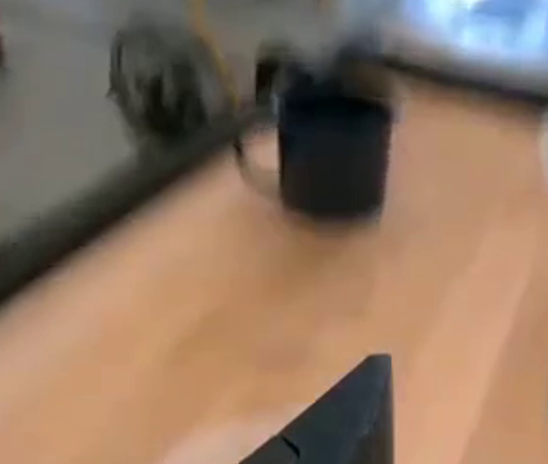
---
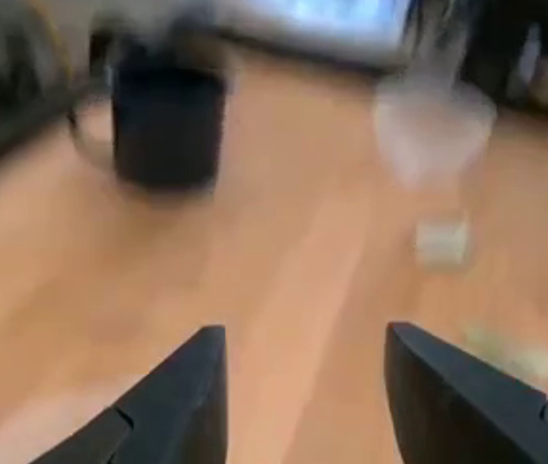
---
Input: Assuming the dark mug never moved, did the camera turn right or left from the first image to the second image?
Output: right
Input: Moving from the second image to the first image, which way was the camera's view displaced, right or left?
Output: left
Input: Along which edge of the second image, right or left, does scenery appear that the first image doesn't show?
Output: right
